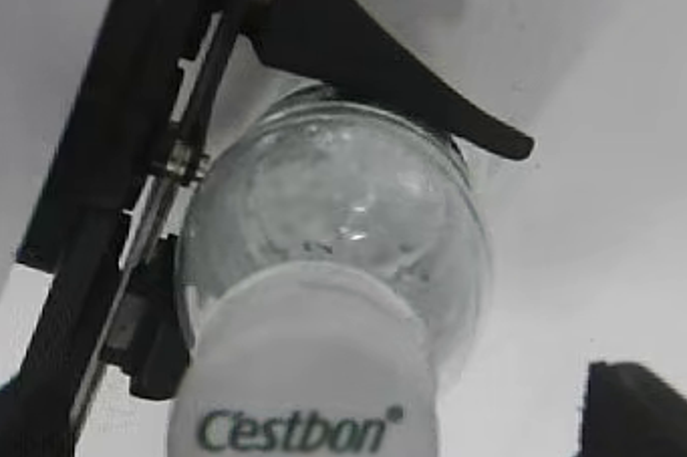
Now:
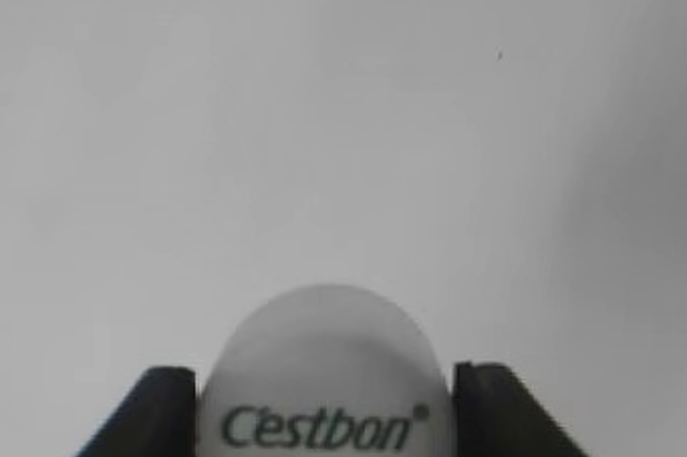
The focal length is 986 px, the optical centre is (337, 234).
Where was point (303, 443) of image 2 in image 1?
moved
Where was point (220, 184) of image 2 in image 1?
out of view
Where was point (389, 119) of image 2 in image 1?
out of view
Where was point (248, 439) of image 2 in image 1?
moved
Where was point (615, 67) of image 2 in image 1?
out of view
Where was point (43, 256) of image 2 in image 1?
out of view
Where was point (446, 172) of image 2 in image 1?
out of view
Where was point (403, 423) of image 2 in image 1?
moved
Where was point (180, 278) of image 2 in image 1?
out of view
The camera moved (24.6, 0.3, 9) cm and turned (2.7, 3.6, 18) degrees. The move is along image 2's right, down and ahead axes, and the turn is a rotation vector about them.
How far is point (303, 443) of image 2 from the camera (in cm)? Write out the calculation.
Same point in image 1: it moved, so can't triangulate
Depth by eye ≈ 11.2 cm
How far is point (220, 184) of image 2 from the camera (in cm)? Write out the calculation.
Same point in image 1: out of view, so can't triangulate
Depth by eye ≈ 19.9 cm
